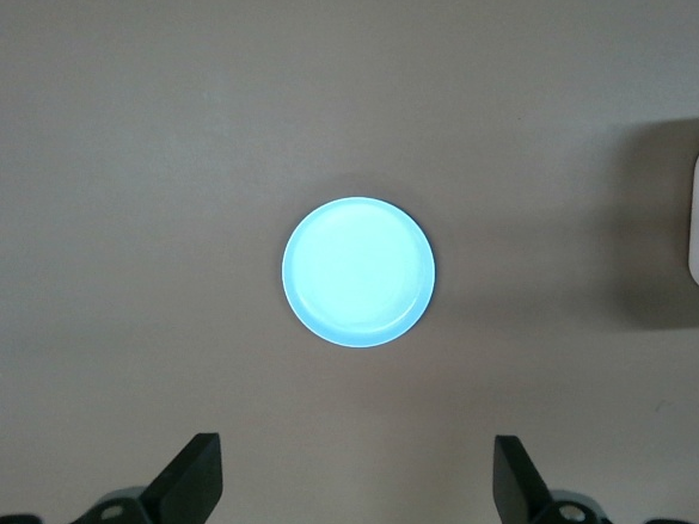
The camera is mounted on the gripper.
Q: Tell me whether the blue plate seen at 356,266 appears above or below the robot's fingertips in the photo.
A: above
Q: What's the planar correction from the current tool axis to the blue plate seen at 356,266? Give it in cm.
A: left 2.7 cm, then up 5.1 cm
